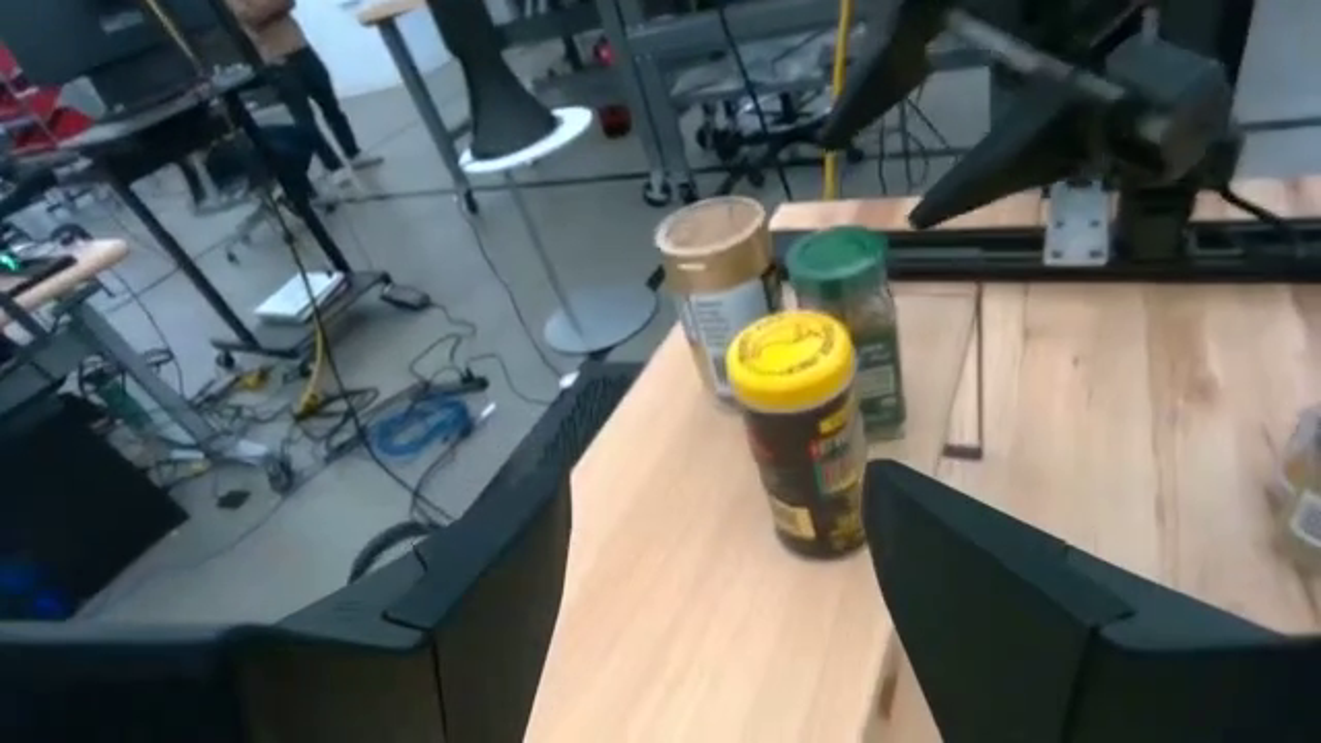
the yellow-lidded jar seen at (x=791, y=360) width (real) (meters):
0.044
the yellow-lidded jar seen at (x=791, y=360) distance to camera (meters):
0.248
